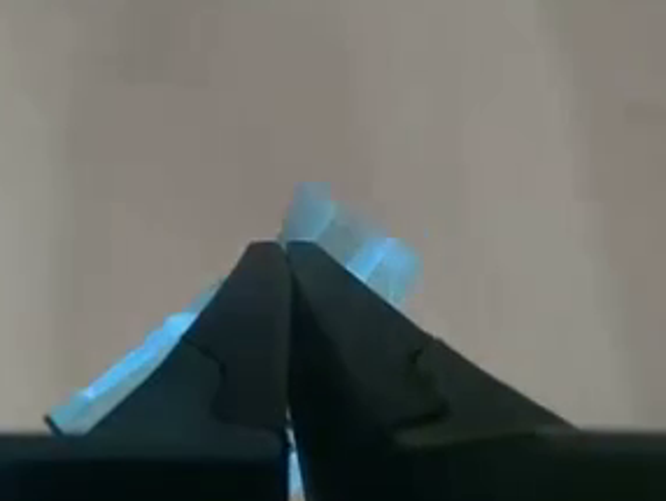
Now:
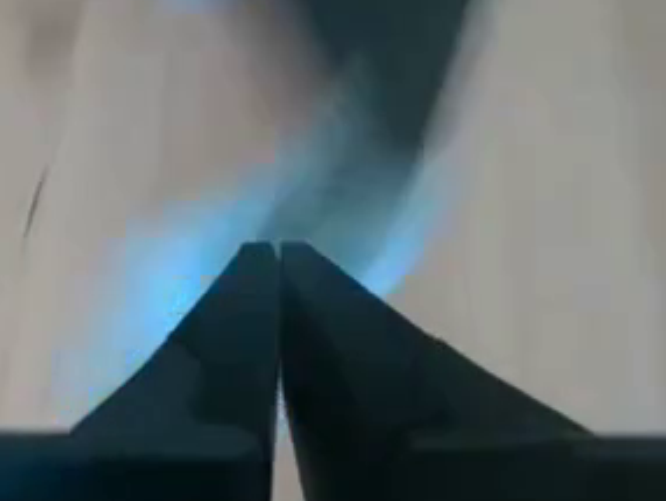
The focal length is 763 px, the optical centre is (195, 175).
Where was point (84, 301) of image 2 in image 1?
[21, 225]
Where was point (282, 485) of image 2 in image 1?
hidden
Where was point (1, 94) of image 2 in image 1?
out of view
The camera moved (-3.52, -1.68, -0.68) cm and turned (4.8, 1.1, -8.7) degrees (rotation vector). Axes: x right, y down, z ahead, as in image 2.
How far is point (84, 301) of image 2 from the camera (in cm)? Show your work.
Match in image 1: (21, 225)
Lens distortion: small
Corrected for the turn = (21, 225) rotated by (-4.8, -1.1, 8.7) degrees = (-6, 261)
Shift in x = -6 - 84 = -90 px
Pixels from centre = -6 - 195 = -201 px
Depth = (focal length * move right - pixels from centre * move ahead) / shift = (763 * (-3.52) - (-201) * (-0.68)) / (-90) = (-2685.76 - 136.68) / (-90) = -2822.44 / (-90) = 31.4 cm
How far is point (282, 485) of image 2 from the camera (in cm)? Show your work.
Match in image 1: hidden, so can't triangulate
Depth ≈ 26.2 cm
